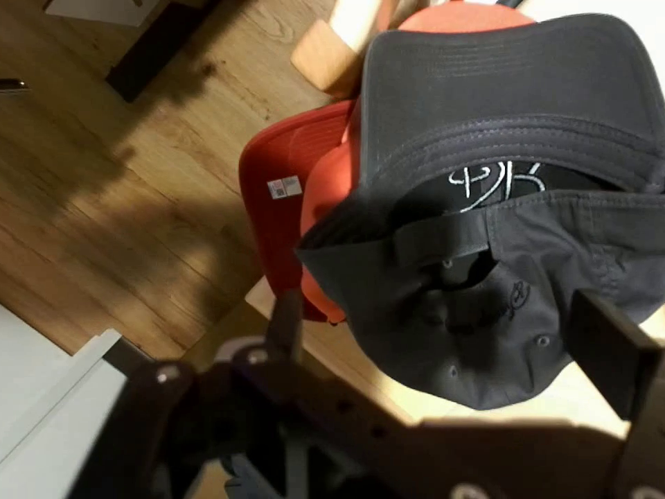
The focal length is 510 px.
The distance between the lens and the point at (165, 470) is 84 millimeters.
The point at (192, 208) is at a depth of 1272 millimeters.
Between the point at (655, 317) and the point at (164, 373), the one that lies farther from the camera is the point at (655, 317).
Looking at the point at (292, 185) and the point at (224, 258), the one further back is the point at (224, 258).
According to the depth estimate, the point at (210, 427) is 112 millimeters from the camera.
